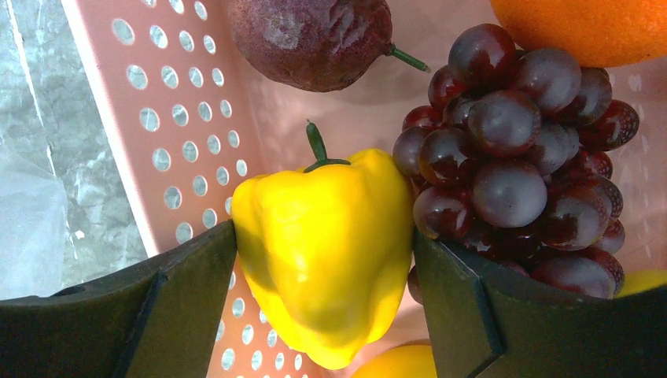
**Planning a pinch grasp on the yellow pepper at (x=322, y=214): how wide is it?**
about 3 inches

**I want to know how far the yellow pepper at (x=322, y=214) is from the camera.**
about 4 inches

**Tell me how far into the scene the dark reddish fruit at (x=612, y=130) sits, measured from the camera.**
about 4 inches

